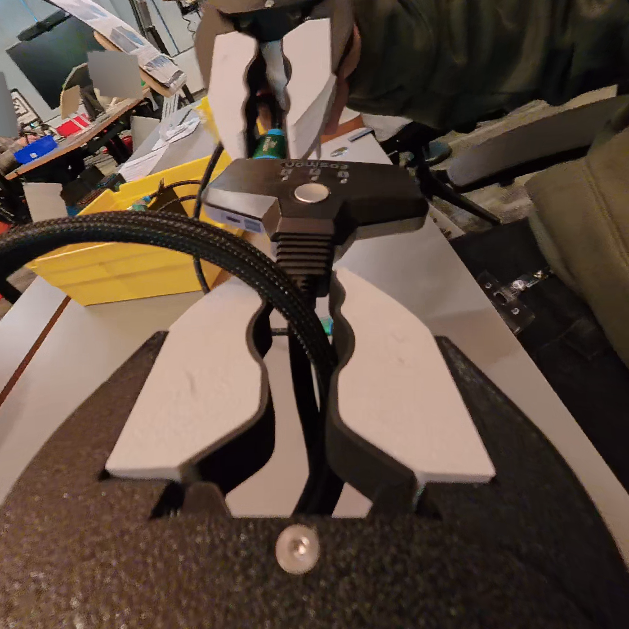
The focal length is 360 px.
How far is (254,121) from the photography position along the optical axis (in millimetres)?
200

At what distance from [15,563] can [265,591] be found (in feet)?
0.118

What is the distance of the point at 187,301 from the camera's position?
1.552ft

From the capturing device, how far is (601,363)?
0.266m

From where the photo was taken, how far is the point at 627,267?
8.98 inches

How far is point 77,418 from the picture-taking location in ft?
0.230

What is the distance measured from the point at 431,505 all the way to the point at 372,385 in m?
0.025

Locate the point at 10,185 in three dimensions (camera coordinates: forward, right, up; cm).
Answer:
(319.2, -282.5, 120.3)

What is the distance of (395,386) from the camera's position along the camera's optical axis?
8.0 centimetres

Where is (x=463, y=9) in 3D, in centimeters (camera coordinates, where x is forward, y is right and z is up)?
(27.6, 11.5, 23.7)

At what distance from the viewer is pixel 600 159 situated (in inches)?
11.36

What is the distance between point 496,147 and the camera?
47.9 cm

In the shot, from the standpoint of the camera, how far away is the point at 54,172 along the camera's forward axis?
3088 mm

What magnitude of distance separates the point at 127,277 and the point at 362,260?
0.325 metres

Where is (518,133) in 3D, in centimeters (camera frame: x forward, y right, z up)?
(47.7, 26.6, 23.9)

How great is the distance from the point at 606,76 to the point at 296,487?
43.8 cm

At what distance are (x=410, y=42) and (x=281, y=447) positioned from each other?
32.9 centimetres
